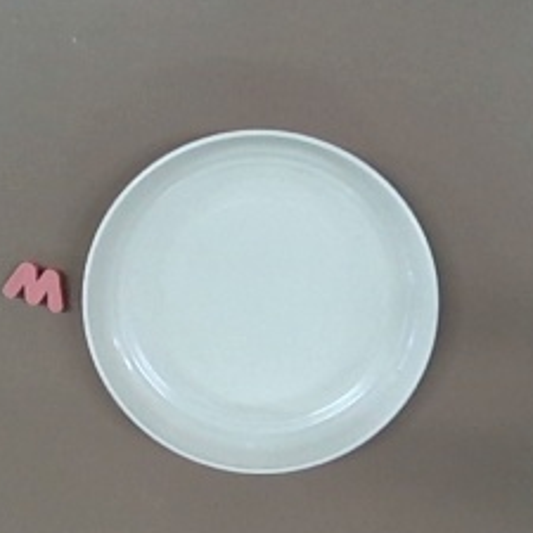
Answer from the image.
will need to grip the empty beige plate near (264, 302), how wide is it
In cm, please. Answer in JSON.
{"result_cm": 20.0}
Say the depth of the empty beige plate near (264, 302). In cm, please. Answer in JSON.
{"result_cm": 53.0}
